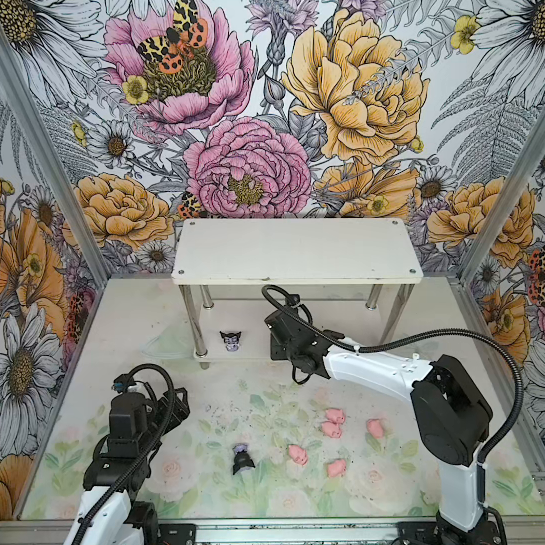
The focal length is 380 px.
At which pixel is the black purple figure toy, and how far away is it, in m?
(241, 460), 0.838 m
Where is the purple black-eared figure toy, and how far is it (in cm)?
(231, 341), 92.7 cm
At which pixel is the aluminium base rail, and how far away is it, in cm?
(256, 543), 76.7 cm
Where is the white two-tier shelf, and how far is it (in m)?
(206, 254), 0.796 m
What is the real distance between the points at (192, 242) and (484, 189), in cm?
81.4
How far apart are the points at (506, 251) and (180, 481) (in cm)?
105.2
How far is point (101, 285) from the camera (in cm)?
124.1
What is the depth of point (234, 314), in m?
1.075
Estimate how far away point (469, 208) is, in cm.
109.5
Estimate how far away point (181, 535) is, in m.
0.761
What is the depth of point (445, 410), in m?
0.507
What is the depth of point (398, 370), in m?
0.562
